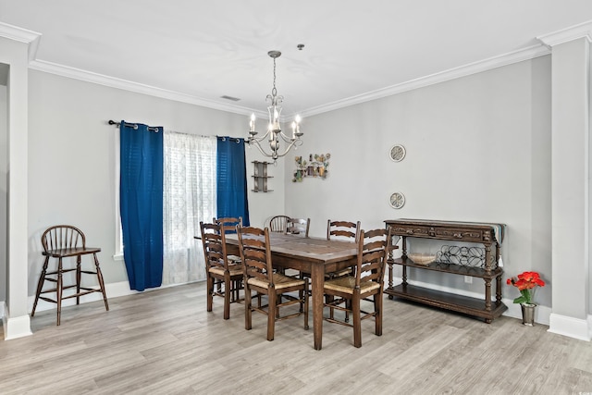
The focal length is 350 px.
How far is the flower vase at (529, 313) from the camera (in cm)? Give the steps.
Endpoints: (527, 303), (528, 325)
True span: about 22.3 cm
Apparent span = sqrt((528 - 527)^2 + (325 - 303)^2) = 22 px
Distance = focal length * true span / apparent span = 350 * 22.3 / 22 = 354.8 cm
